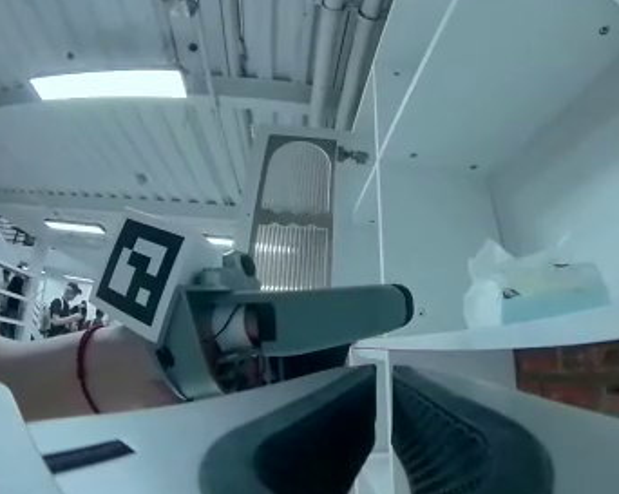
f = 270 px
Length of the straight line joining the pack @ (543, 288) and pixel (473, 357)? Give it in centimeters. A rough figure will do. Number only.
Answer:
21
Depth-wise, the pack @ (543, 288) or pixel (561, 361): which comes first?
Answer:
pack @ (543, 288)
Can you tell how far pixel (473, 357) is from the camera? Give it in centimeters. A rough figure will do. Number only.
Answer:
36
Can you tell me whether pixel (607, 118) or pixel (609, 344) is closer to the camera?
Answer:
pixel (607, 118)
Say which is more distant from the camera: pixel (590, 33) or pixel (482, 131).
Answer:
pixel (482, 131)
